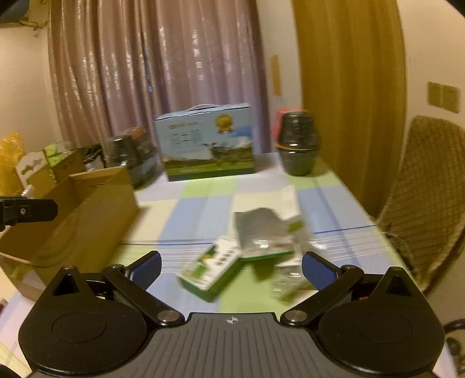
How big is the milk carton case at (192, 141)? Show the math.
Physical span ≈ 27.6 cm
Endpoints: (158, 145), (253, 136)
Span in pixels = √((253 − 158)² + (145 − 136)²) = 95 px
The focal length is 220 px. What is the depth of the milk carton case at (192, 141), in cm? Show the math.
Distance from the camera = focal length × physical span ÷ span in pixels = 220 × 27.6 ÷ 95 = 63.9 cm
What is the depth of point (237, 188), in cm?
58.2
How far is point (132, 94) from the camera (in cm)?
137.1
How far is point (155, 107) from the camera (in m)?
1.405
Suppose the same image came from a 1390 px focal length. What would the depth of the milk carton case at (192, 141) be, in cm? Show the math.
Distance from the camera = focal length × physical span ÷ span in pixels = 1390 × 27.6 ÷ 95 = 403.8 cm
